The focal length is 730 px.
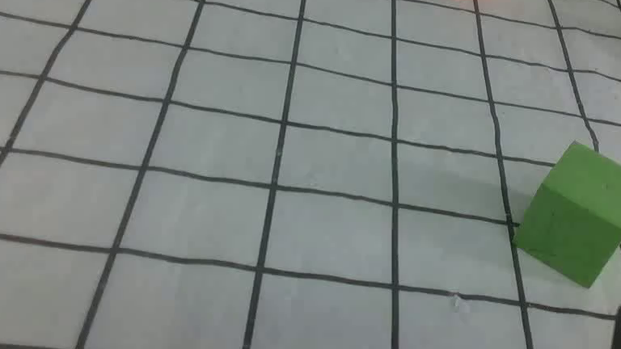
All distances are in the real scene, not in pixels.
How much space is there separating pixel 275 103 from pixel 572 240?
13.9cm

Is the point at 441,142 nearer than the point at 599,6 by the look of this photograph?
Yes

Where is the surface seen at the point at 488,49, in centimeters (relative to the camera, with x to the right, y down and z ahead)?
(9.4, -6.6, 37.9)

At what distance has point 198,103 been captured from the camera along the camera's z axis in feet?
1.03

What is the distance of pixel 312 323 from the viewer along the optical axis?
0.25 meters

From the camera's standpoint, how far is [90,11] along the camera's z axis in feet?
1.14

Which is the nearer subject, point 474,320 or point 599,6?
point 474,320

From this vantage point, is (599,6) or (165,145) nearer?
(165,145)

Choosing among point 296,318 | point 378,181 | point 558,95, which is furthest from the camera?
point 558,95

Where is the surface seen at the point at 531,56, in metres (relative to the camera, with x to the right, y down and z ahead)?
(0.118, -0.063, 0.380)

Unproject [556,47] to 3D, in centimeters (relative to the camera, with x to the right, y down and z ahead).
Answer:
(13.5, -7.0, 39.0)

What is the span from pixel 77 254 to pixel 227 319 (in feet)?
0.18

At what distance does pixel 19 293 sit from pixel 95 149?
2.64 inches

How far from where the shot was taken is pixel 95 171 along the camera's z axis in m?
0.28

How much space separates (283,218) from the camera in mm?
278

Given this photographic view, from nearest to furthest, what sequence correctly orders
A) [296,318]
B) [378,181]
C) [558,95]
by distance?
[296,318] → [378,181] → [558,95]

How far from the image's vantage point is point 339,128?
319mm

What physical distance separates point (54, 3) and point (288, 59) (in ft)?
0.35

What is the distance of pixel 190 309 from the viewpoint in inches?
9.66

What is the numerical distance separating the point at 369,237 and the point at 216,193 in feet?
0.20

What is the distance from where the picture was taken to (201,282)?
0.25 meters

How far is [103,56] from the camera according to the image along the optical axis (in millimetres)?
328

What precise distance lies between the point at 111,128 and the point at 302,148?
75mm
